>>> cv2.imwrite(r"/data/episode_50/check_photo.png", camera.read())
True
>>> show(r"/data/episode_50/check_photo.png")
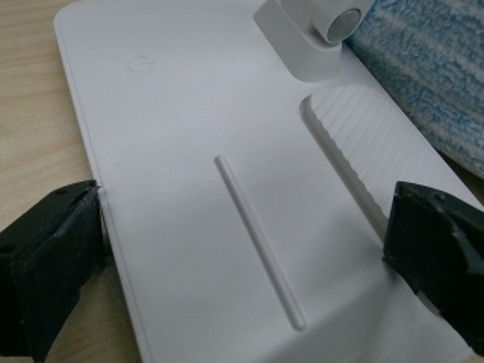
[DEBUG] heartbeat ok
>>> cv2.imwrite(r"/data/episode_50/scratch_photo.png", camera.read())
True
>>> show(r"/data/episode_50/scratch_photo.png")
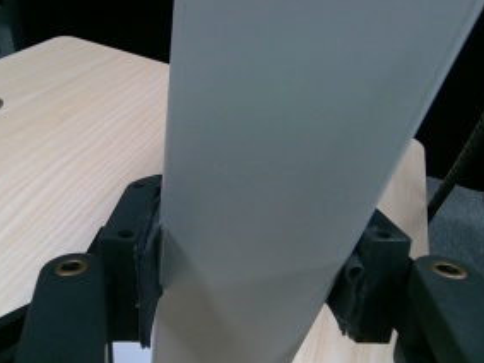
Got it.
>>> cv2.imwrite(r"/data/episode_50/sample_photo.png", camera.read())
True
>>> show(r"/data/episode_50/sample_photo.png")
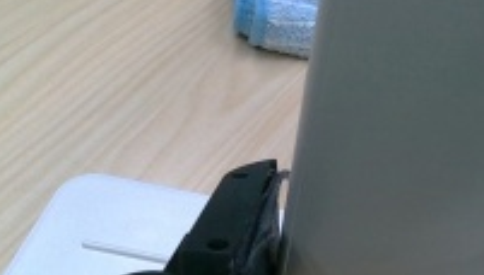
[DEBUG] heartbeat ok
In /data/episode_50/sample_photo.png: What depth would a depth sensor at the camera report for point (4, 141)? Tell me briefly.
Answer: About 287 mm.
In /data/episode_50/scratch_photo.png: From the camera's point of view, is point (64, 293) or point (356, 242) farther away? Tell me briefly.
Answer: Point (356, 242) is farther.
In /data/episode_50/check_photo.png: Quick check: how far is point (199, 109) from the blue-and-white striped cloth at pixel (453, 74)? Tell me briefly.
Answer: About 94 mm, straight-line.
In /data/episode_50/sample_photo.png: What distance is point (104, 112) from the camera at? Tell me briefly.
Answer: Its depth is about 303 mm.
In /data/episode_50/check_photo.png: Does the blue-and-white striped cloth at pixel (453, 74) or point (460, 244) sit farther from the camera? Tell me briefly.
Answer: The blue-and-white striped cloth at pixel (453, 74) is farther.
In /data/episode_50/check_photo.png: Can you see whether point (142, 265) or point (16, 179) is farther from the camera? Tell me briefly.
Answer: Point (16, 179) is deeper.
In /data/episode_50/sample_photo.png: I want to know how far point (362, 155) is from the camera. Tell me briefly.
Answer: Close to 69 mm.
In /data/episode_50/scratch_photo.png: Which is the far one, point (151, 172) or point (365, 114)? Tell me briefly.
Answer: Looks like point (151, 172).
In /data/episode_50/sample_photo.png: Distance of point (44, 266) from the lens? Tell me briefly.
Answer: Roughly 231 mm from the viewpoint.
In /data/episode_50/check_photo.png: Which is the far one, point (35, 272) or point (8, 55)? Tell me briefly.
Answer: point (8, 55)
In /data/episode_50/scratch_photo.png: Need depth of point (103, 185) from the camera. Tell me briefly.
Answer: Somewhere near 349 mm.
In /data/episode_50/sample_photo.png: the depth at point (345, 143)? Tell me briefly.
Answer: 68 mm or so.
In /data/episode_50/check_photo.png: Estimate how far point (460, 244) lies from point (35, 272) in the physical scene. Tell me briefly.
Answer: Estimated: 83 mm.
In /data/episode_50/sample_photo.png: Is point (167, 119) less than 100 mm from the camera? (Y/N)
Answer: N
